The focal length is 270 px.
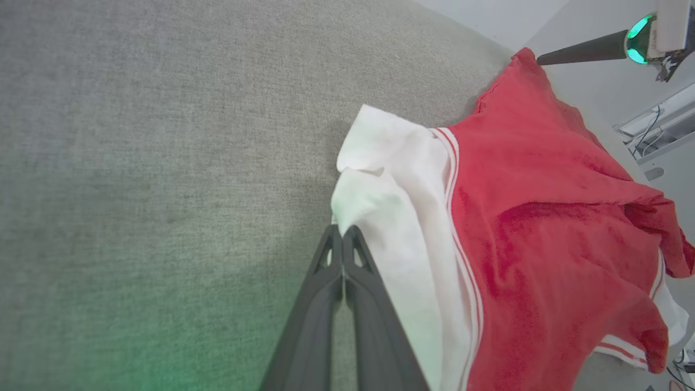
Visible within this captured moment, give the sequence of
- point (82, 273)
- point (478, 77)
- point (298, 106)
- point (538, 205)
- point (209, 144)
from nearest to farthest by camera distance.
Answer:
point (82, 273) → point (209, 144) → point (298, 106) → point (538, 205) → point (478, 77)

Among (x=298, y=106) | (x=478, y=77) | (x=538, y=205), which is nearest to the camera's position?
(x=298, y=106)

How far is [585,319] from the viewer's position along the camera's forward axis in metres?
0.156

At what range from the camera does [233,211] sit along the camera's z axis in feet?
0.355

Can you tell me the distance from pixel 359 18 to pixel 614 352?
12.06 inches

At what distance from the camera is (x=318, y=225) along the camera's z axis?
120mm

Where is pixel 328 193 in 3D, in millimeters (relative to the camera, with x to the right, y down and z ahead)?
(-9, 3, 128)

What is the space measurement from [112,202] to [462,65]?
0.265 metres

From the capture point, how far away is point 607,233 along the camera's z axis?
21.5 centimetres

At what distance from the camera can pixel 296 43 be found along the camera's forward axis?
0.166m

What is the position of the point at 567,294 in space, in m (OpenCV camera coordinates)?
(0.134, 0.065, 0.158)

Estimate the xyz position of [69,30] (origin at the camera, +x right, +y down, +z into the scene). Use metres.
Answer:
(-0.129, -0.073, 0.114)

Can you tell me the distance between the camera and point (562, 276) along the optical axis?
16.2 cm

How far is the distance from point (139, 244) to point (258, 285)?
0.144 ft

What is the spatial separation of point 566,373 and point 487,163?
0.415ft

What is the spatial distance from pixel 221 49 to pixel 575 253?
10.31 inches

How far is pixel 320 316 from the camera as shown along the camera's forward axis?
62 mm

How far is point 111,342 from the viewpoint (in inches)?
3.11

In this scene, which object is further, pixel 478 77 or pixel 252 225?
pixel 478 77

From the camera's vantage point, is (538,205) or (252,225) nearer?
(252,225)

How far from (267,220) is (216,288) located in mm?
31

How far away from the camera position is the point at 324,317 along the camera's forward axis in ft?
0.205

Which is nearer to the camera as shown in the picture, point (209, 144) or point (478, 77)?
point (209, 144)
